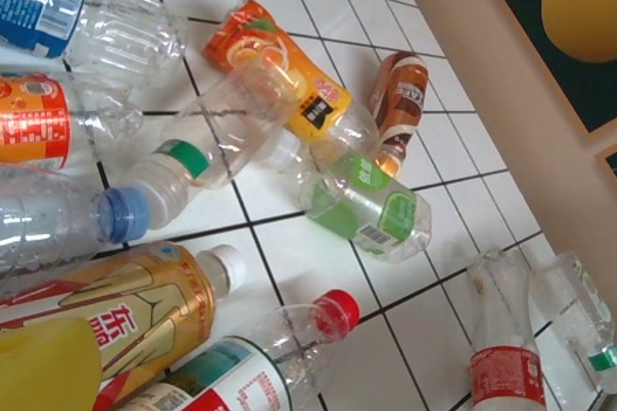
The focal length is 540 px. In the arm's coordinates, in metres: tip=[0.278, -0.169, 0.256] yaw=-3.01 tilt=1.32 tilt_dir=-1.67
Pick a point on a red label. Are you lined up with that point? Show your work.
Red label: pixel (506, 371)
Where the gripper would land, going straight down: below the picture
Offset right in the picture: about 0.339 m
Offset up in the picture: about 0.145 m
Picture right, in the arm's axes = (cos(yaw), sin(yaw)) = (cos(-3.01), sin(-3.01)) = (-0.991, -0.131)
Picture up, in the arm's axes = (-sin(yaw), cos(yaw)) = (0.131, -0.991)
Move = offset right * picture right + offset up * picture up = 0.339 * (-0.991, -0.131) + 0.145 * (0.131, -0.991) = (-0.317, -0.188) m
Goal = tip + move = (0.278, -0.169) + (-0.317, -0.188) = (-0.039, -0.357) m
Distance to move = sqrt((-0.317)^2 + (-0.188)^2) = 0.369 m
Lined up (within 0.02 m)? 0.369 >= 0.02, so no
